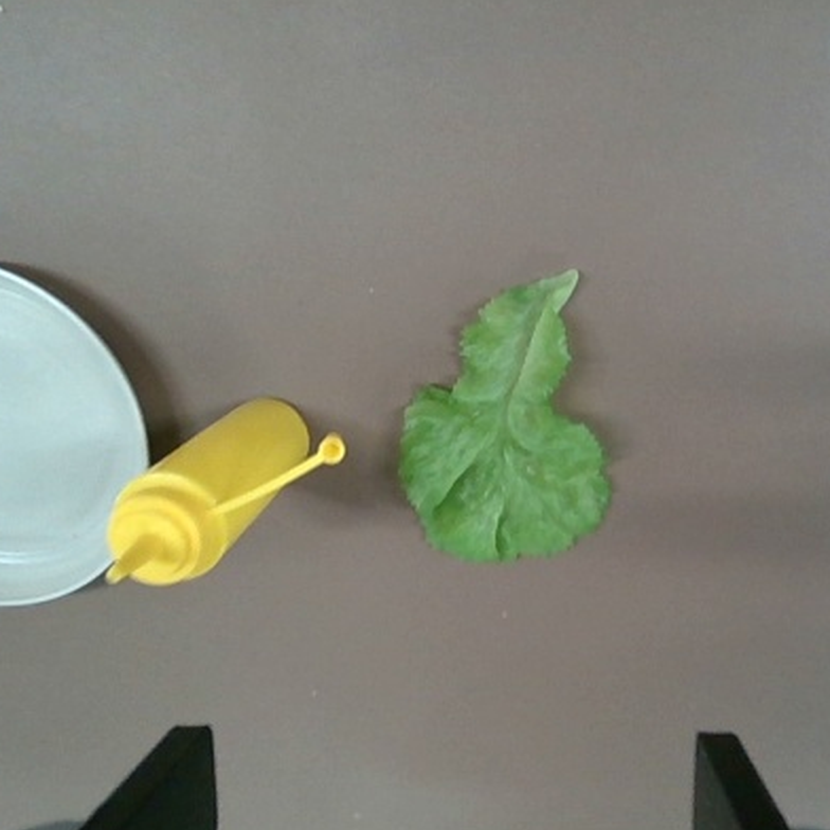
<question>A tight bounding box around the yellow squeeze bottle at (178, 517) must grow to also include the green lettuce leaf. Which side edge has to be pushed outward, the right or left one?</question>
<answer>right</answer>
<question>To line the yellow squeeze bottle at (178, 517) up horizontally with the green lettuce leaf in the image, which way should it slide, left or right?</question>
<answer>right</answer>
